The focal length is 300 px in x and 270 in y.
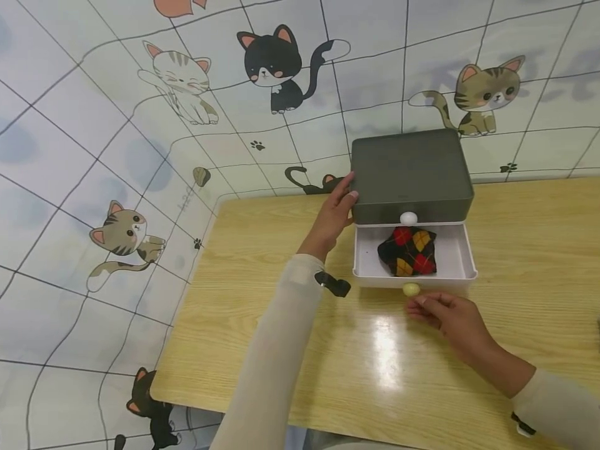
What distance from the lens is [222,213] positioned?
2.897 ft

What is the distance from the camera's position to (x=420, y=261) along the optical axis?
1.761 ft

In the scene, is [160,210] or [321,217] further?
[160,210]

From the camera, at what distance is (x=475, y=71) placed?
53.4cm

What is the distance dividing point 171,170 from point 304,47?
0.408 metres

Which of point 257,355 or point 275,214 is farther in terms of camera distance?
point 275,214

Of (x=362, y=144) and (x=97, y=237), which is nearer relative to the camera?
(x=97, y=237)

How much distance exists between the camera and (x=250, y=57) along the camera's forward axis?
0.522 meters

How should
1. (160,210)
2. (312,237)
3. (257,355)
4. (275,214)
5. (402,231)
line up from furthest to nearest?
1. (275,214)
2. (160,210)
3. (402,231)
4. (312,237)
5. (257,355)

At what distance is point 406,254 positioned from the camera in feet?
1.805

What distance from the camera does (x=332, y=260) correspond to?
2.349 feet

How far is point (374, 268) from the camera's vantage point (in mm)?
570

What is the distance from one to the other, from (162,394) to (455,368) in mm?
570

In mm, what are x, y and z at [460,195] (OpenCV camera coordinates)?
(261, -54, 490)

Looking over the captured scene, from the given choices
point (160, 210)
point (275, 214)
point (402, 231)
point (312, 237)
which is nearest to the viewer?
point (312, 237)

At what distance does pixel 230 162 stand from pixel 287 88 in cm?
26.9

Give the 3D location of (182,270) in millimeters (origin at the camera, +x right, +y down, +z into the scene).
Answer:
(-289, 126, 727)

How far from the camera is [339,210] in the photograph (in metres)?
0.513

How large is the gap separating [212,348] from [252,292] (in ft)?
0.507

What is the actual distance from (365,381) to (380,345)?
0.074 metres

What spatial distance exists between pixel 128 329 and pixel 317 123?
60.1 centimetres

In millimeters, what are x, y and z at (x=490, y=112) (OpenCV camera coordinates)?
(374, -247, 595)

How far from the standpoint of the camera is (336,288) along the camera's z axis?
501 mm
